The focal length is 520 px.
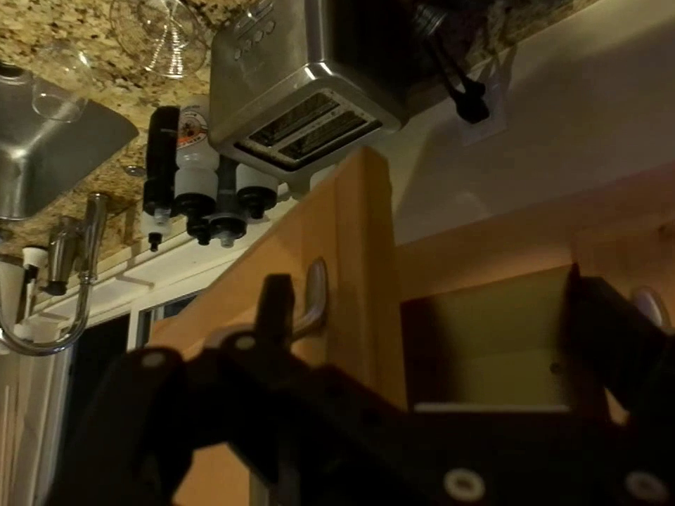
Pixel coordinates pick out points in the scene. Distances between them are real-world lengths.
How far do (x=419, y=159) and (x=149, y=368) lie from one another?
2.320 feet

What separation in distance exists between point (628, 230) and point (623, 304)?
13.3 cm

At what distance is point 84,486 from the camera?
7.6 cm

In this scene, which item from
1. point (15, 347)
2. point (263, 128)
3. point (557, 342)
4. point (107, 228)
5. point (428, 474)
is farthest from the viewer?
point (107, 228)

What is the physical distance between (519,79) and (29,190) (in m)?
1.385

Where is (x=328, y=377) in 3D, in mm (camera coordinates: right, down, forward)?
(-2, 23, 96)

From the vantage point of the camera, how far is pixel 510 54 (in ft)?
2.318

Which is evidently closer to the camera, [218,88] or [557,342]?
[557,342]

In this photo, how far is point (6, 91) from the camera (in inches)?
51.55

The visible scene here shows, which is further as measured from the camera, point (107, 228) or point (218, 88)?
point (107, 228)

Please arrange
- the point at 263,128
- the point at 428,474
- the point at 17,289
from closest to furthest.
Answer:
1. the point at 428,474
2. the point at 263,128
3. the point at 17,289

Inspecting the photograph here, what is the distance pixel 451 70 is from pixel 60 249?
1.244 metres

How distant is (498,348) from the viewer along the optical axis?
28.0 centimetres

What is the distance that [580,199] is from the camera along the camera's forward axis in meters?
0.281

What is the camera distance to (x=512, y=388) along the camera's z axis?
268 millimetres

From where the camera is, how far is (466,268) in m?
0.315

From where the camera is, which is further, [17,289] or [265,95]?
[17,289]

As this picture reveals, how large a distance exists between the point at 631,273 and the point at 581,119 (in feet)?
1.445

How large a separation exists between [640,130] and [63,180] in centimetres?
129.5

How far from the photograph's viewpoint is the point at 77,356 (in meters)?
1.729

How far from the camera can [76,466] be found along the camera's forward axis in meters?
0.081

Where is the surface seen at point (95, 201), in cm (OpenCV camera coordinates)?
(-61.3, -13.1, 130.5)

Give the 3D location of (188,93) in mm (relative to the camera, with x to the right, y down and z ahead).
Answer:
(-272, -291, 939)
